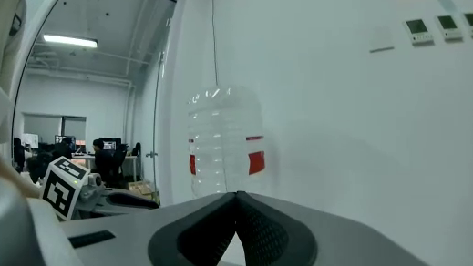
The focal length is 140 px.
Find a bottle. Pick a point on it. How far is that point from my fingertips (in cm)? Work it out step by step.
Where the fingertips would meet: at (227, 189), depth ≈ 10.7 cm
Bottle: at (224, 138), depth ≈ 34.1 cm
Forward = object depth - fingertip depth = 34.1 - 10.7 = 23.4 cm
Right of the fingertips ≈ -2.0 cm
Down from the fingertips ≈ -2.1 cm
Distance = sqrt(forward^2 + right^2 + down^2) = sqrt(23.4^2 + (-2.0)^2 + (-2.1)^2) = 23.6 cm
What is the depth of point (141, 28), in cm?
207.4
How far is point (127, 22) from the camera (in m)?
1.88
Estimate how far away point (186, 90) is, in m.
0.89
